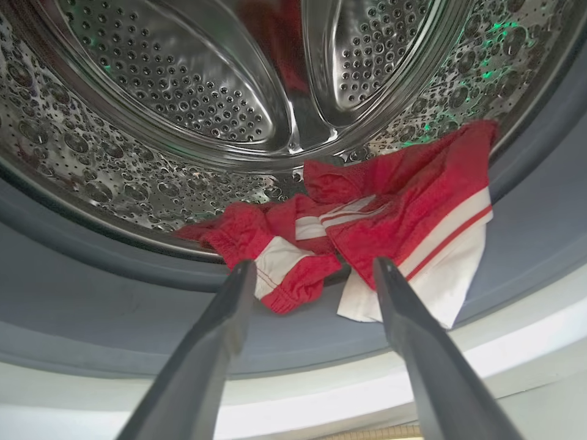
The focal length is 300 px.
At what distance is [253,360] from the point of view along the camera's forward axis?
0.534ft

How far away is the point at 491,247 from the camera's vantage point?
0.145 metres

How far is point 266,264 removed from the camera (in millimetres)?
184

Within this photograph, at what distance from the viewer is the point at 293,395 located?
0.706 feet

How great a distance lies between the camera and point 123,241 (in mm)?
182

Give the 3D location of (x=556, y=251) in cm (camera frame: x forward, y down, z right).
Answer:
(12.4, 1.4, 11.8)

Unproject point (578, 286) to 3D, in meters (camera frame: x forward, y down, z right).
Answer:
(0.163, 0.040, 0.172)

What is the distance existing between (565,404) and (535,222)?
503mm

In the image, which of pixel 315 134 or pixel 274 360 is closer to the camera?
pixel 274 360

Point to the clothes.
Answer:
(383, 201)

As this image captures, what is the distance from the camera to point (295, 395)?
21.5 cm

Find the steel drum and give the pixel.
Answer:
(175, 91)

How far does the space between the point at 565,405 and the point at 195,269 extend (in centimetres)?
58.8

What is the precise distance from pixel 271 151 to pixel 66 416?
14.26 inches

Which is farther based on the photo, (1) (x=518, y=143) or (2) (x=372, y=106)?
(2) (x=372, y=106)

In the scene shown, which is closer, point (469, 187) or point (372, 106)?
point (469, 187)

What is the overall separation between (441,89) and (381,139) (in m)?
0.092

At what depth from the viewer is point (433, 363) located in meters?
0.065

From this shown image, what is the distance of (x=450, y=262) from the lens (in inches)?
5.88
